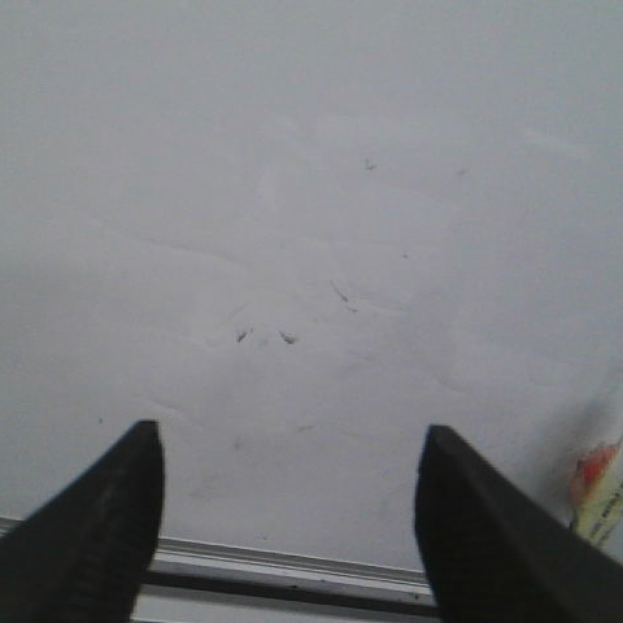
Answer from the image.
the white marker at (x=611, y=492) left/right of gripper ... right
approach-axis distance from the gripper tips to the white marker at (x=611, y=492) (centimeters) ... 11.9
